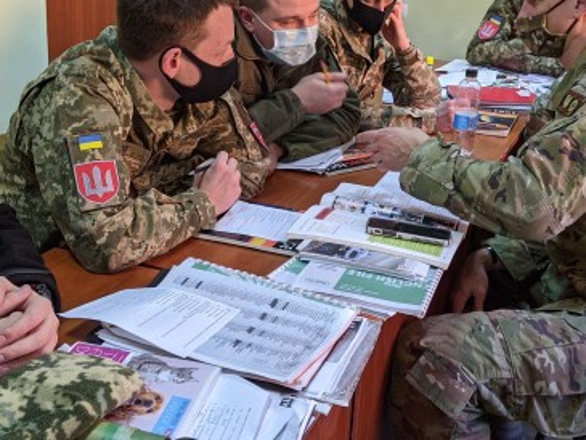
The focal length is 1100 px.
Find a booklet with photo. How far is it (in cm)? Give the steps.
Location: (362, 286)
Endpoints: (272, 272), (431, 297)
Size in pixels = √((431 - 272)² + (297 - 272)²) = 161 px
Actual size ≈ 24.4 cm
Distance from the camera = focal length · actual size / size in pixels = 1100 · 24.4 / 161 = 166.7 cm
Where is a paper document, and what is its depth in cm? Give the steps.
Location: (264, 323)
Endpoints: (161, 283), (329, 349)
Size in pixels = √((329 - 161)² + (349 - 283)²) = 180 px
Actual size ≈ 24.7 cm
Distance from the camera = focal length · actual size / size in pixels = 1100 · 24.7 / 180 = 150.9 cm
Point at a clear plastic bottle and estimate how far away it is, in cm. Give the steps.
Location: (466, 110)
Endpoints: (463, 150), (469, 69)
Size in pixels = √((469 - 463)² + (150 - 69)²) = 81 px
Actual size ≈ 20.1 cm
Distance from the camera = focal length · actual size / size in pixels = 1100 · 20.1 / 81 = 273.0 cm
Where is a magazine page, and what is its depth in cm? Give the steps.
Location: (362, 238)
Endpoints: (296, 220), (453, 254)
Size in pixels = √((453 - 296)² + (254 - 220)²) = 161 px
Actual size ≈ 27.2 cm
Distance from the camera = focal length · actual size / size in pixels = 1100 · 27.2 / 161 = 185.8 cm
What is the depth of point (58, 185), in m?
1.748
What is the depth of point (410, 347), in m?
1.761
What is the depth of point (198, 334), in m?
1.481
